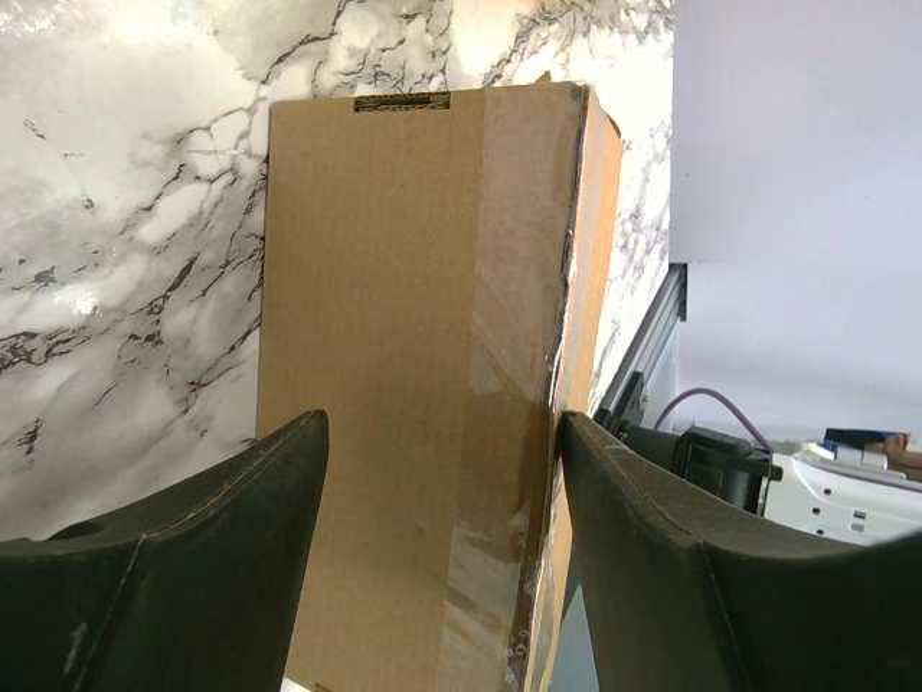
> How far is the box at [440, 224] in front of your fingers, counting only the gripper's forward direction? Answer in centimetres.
3.5 cm
